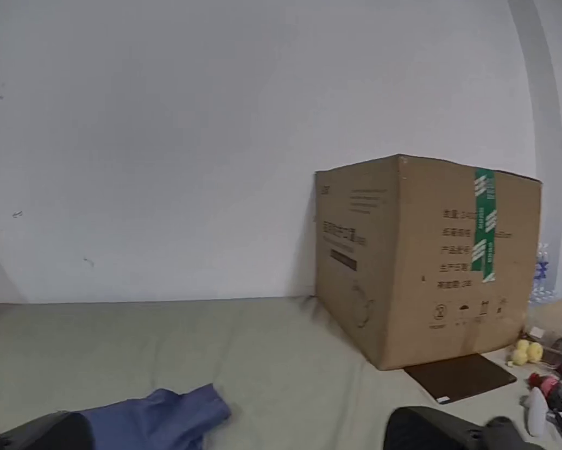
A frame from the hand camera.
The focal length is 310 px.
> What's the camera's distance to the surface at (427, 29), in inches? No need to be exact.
About 49in from the camera.
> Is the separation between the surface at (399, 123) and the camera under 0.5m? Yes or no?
no
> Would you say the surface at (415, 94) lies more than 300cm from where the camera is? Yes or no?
no
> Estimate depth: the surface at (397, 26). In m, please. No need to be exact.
Close to 1.21m.
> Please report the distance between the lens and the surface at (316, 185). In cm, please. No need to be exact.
The depth is 122cm.
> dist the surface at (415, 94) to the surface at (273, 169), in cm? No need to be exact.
approx 75cm
